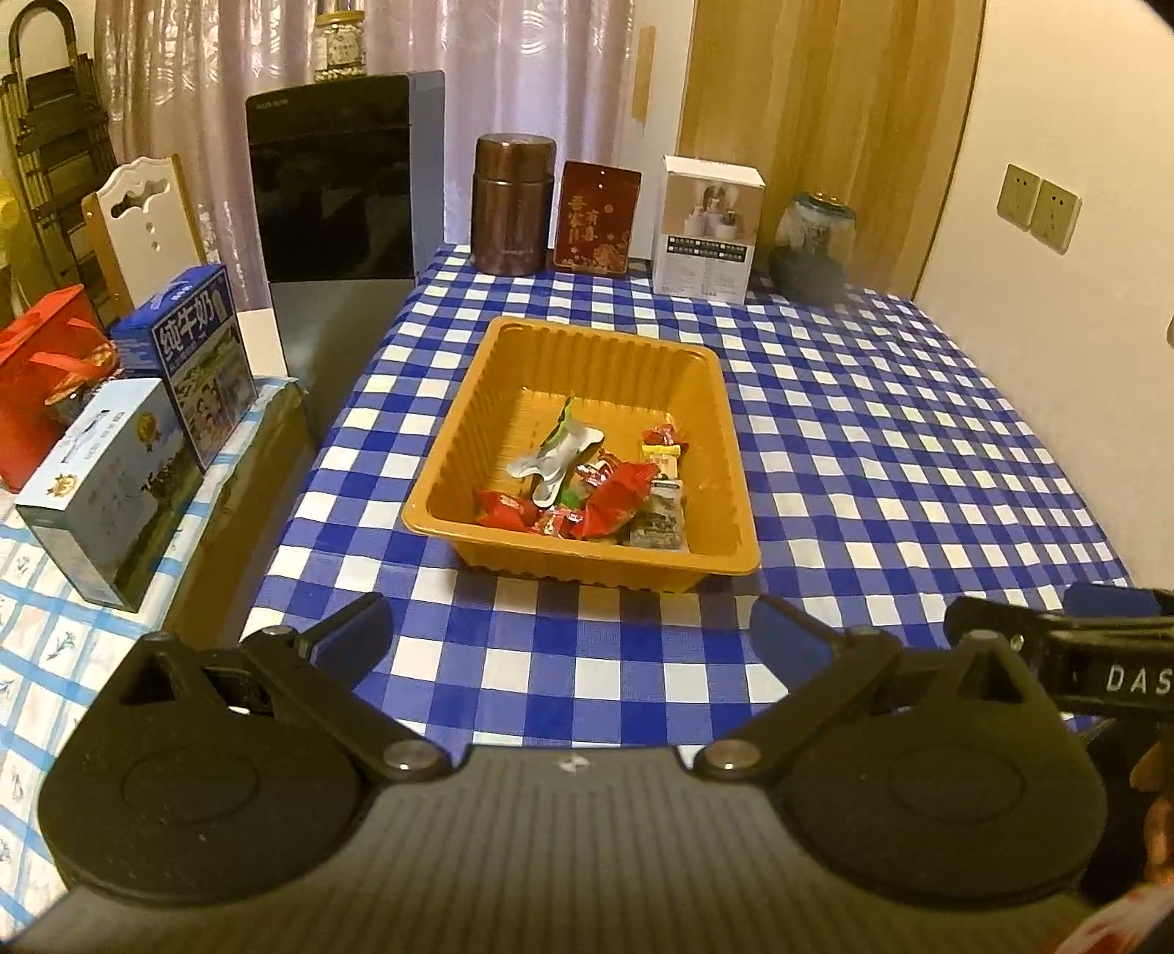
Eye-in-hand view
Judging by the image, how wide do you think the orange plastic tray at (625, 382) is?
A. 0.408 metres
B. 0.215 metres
B
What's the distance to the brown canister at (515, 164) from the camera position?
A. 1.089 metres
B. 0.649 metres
B
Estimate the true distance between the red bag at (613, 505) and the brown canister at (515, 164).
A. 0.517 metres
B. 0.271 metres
A
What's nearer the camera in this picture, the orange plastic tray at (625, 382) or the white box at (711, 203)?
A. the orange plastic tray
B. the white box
A
